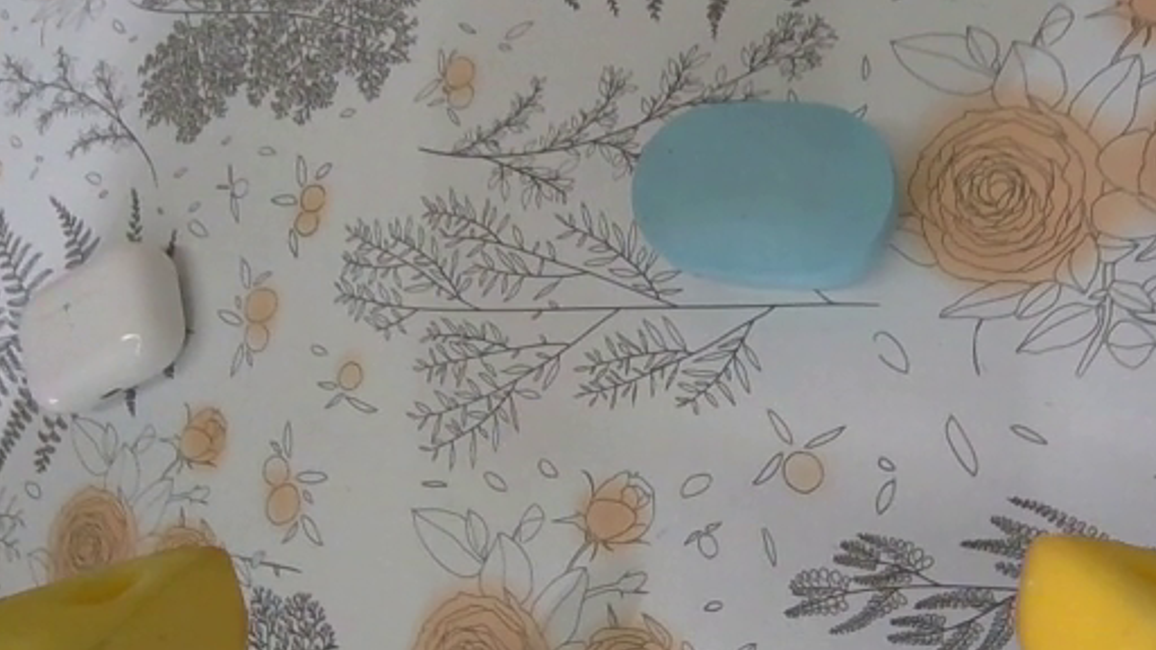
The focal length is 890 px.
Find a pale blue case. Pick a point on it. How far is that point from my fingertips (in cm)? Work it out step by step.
Where the fingertips would meet: pixel (631, 587), depth ≈ 9.3 cm
Pale blue case: pixel (764, 192), depth ≈ 19.1 cm
Forward = object depth − fingertip depth = 19.1 − 9.3 = 9.8 cm
Right of the fingertips ≈ 3.0 cm
Down from the fingertips ≈ -4.8 cm
Straight-line distance = √(forward² + right² + down²) = √(9.8² + 3.0² + (-4.8)²) = 11.3 cm
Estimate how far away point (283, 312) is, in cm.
27.1
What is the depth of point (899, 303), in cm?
20.1
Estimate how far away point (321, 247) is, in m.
0.27
